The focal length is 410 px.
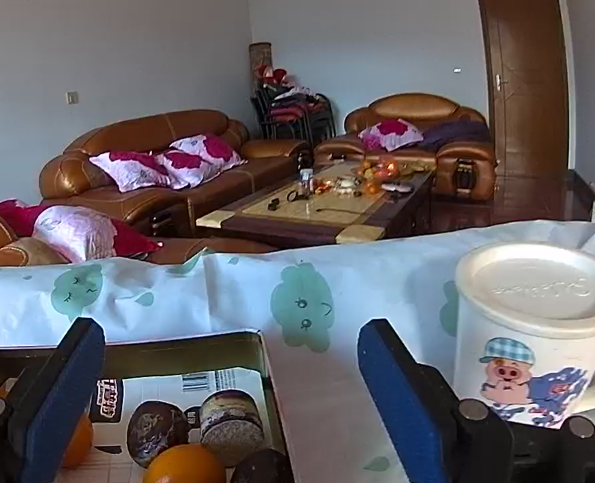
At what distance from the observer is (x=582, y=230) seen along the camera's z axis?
0.315m

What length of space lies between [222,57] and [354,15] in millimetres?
1487

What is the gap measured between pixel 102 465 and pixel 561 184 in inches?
173.31

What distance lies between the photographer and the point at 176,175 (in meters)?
2.531

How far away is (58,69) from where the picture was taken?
2329 mm

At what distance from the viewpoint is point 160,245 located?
159.4 cm

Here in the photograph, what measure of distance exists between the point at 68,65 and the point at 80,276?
9.283 feet

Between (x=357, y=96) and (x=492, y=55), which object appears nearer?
(x=492, y=55)

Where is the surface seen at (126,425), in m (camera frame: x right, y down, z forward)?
(-0.103, 0.119, 0.226)

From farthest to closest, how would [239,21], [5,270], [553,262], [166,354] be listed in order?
1. [239,21]
2. [5,270]
3. [166,354]
4. [553,262]

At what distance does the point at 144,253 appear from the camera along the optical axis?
151.6 cm

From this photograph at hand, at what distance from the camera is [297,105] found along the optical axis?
3.950 m

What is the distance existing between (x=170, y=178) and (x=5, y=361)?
2.366 m

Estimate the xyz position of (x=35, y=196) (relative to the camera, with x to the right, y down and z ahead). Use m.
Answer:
(-1.718, -0.285, 2.323)

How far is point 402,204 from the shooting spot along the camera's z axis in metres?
1.750

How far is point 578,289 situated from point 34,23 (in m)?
3.064

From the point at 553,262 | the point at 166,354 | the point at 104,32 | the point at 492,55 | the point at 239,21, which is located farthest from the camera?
the point at 239,21

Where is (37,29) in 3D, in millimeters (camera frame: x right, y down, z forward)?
(-1716, -1443, 2116)

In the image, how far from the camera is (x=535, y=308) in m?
0.167

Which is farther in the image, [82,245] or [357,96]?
[357,96]

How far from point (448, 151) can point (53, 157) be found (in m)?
2.919

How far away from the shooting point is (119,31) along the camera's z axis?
275.8 centimetres

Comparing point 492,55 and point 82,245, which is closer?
point 82,245
